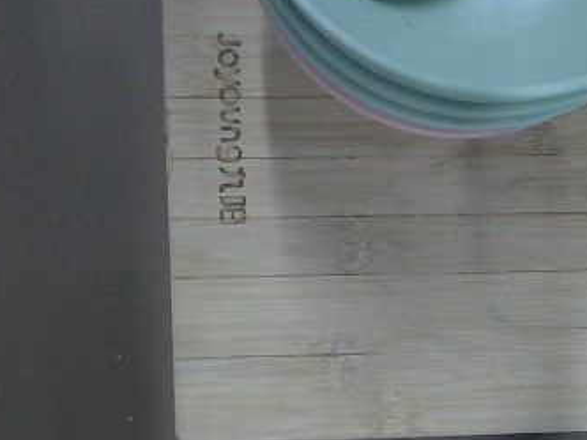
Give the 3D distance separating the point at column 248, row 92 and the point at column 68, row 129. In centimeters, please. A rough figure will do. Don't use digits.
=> Seven centimetres.
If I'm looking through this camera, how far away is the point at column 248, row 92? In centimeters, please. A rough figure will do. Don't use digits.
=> Thirty-one centimetres.
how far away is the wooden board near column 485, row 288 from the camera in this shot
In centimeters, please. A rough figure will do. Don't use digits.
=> Thirty-one centimetres.
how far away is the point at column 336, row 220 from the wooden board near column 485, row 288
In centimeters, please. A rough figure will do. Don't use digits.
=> Six centimetres.
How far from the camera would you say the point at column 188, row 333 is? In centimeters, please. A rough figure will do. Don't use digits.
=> Thirty-one centimetres.
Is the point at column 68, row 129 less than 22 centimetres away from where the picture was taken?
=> No.
